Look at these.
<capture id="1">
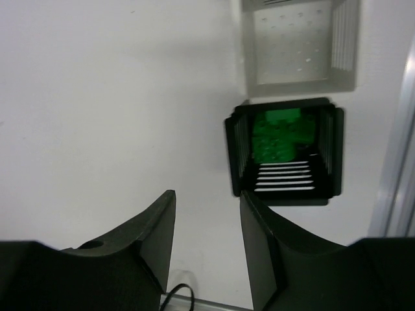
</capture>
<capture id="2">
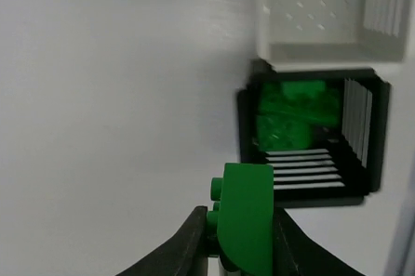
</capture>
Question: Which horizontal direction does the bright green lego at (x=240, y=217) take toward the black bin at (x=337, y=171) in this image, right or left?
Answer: Right

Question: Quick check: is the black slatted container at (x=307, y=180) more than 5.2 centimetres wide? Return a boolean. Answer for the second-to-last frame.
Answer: True

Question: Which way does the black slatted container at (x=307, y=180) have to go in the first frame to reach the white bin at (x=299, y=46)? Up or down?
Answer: Up

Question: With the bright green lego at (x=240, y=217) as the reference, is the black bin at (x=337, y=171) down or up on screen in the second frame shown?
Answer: Up

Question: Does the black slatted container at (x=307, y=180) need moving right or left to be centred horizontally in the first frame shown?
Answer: Left

